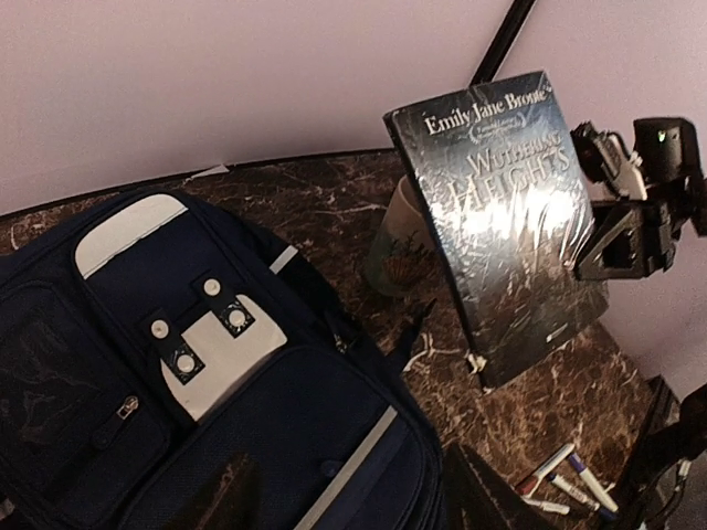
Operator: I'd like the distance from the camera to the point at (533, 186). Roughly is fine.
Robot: The point at (533, 186) lies at roughly 252 mm from the camera.
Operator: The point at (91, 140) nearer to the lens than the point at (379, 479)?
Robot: No.
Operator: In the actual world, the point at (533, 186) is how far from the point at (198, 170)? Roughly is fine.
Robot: distance from the point at (533, 186) to the point at (198, 170) is roughly 472 mm
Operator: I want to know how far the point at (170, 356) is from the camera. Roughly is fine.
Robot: Judging by eye, the point at (170, 356) is 264 mm from the camera.
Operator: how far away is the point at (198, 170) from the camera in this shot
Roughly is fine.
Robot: The distance between the lens and the point at (198, 170) is 541 mm.
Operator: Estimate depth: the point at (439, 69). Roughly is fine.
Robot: Judging by eye, the point at (439, 69) is 673 mm from the camera.
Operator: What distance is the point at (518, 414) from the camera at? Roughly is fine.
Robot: Along the camera's viewing axis, the point at (518, 414) is 419 mm out.
